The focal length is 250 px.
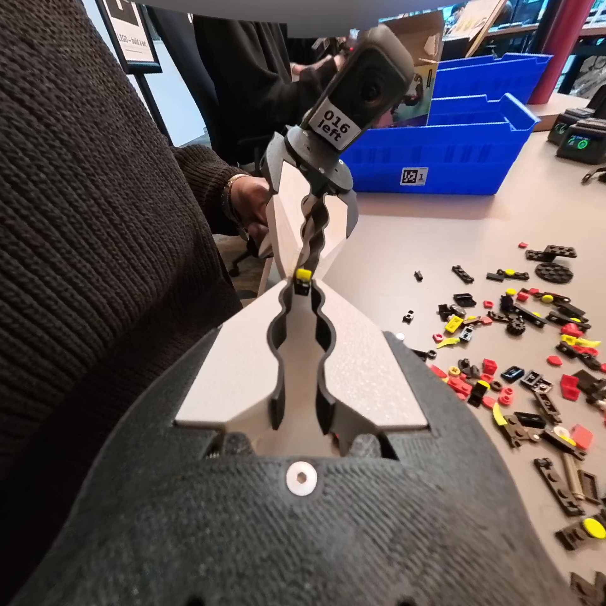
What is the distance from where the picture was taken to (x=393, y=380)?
0.246ft

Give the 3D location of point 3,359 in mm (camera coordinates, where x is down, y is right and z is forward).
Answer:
(20, -108, 92)

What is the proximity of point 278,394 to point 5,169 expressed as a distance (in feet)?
0.434

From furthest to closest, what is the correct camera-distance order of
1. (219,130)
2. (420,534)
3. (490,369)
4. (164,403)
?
(219,130) > (490,369) > (164,403) > (420,534)

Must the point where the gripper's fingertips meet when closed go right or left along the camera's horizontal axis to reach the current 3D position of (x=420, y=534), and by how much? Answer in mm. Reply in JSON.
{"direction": "right", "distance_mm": 20}

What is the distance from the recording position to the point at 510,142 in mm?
357

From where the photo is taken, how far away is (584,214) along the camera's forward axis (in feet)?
1.158

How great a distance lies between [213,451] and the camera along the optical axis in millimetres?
60

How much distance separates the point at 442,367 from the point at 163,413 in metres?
0.220

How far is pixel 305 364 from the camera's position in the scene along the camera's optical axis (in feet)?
0.770

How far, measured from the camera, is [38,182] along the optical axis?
0.106 meters

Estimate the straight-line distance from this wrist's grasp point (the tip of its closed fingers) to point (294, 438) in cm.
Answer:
12.3

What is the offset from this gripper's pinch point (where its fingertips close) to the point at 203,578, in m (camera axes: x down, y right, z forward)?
(0.056, -0.015, -0.114)

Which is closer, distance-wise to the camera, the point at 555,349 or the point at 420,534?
the point at 420,534

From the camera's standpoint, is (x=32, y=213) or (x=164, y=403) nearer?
(x=164, y=403)

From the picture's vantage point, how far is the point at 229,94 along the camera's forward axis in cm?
82.6

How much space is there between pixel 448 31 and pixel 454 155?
1140 mm

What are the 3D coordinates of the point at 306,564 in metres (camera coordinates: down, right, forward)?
(0.041, 0.001, 0.040)

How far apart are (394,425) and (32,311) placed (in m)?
0.136

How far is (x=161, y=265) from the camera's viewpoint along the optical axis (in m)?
0.177

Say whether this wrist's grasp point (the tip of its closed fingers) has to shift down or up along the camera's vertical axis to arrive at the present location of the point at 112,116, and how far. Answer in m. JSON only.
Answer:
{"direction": "up", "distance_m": 0.092}

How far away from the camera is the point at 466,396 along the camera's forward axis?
0.197 m

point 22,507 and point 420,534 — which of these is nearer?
point 420,534

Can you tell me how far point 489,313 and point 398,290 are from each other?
8.8 cm

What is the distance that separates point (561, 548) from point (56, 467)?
10.40 inches

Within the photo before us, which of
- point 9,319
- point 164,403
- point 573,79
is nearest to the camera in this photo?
point 164,403

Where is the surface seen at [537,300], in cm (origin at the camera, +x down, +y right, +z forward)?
(-0.2, 23.8, 25.8)
